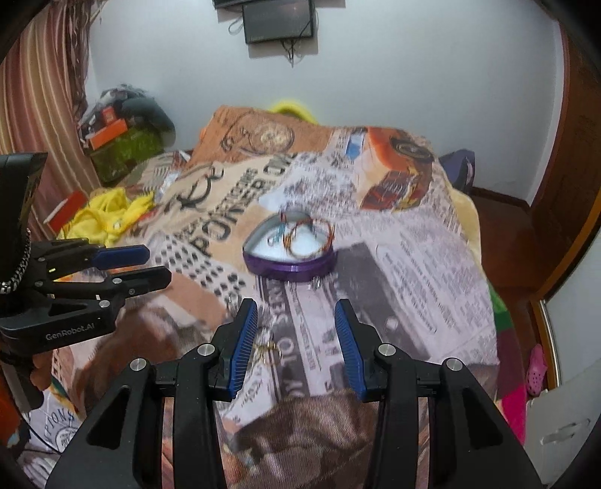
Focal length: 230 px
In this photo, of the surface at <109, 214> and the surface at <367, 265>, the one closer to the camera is the surface at <367, 265>.
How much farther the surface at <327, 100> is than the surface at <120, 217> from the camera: 670 mm.
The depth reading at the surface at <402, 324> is 198 mm.
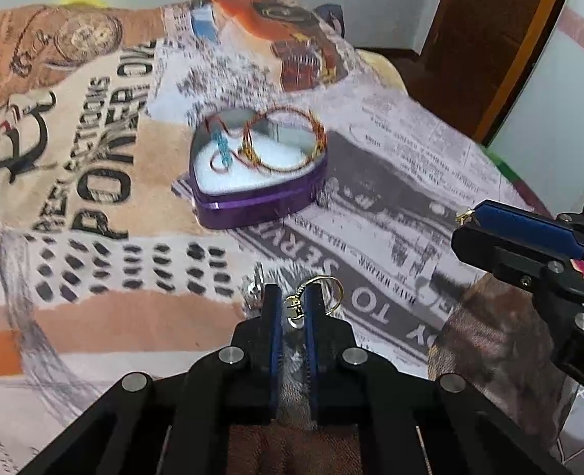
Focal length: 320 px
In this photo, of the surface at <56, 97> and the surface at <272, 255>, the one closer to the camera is the surface at <272, 255>.
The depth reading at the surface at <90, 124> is 233 mm.
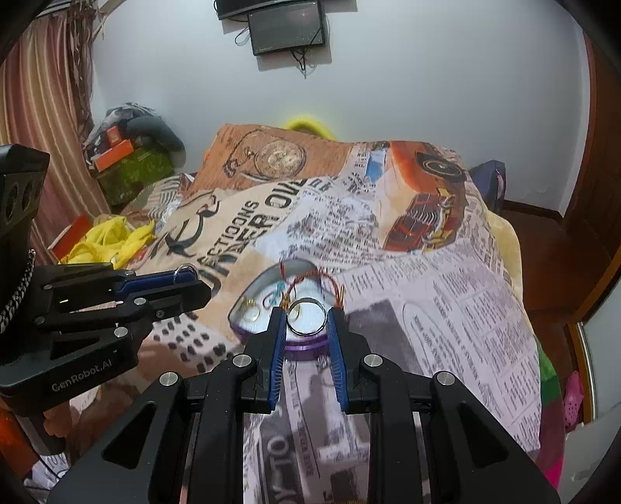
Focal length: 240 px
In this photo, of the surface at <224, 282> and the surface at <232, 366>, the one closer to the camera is the surface at <232, 366>.
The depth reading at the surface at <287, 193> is 377 mm.
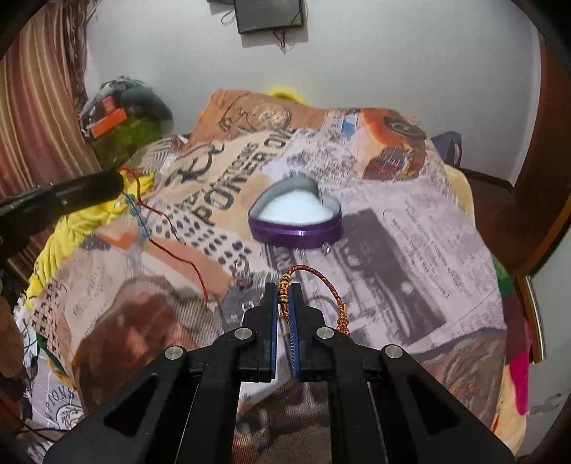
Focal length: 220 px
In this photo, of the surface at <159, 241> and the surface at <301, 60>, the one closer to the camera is the surface at <159, 241>.
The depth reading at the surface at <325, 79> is 1085 mm.
